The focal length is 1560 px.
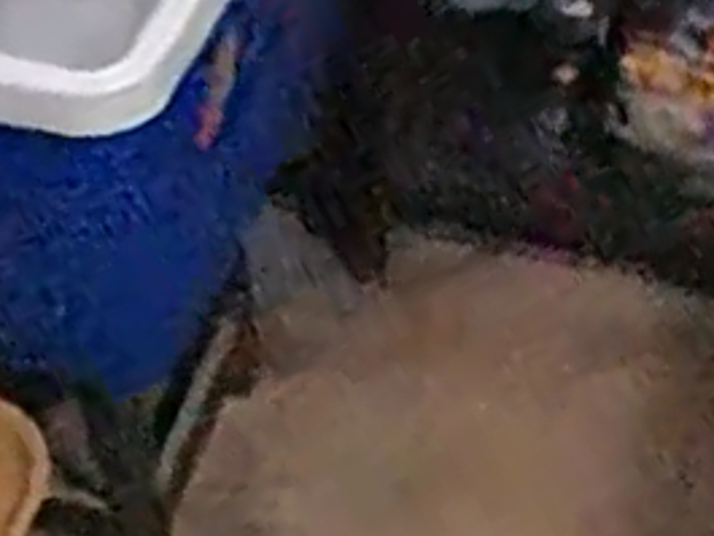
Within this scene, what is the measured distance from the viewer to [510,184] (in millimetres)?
1609

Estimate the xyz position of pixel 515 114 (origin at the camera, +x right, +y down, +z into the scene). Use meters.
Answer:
(0.165, -0.157, 1.602)

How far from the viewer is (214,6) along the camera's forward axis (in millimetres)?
1060

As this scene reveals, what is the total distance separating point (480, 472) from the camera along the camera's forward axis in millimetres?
1502

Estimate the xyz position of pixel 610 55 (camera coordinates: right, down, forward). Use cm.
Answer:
(25.5, -21.3, 156.1)

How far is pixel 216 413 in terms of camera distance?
4.907ft

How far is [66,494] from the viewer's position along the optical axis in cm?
148.3

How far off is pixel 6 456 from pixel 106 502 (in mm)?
392

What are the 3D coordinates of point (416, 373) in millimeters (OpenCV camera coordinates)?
(59, 102, 1505)

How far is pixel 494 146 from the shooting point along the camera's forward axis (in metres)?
1.61

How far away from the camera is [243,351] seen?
148.5 centimetres

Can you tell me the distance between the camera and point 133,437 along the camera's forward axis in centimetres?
147.6

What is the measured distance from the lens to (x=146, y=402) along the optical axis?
1469 millimetres
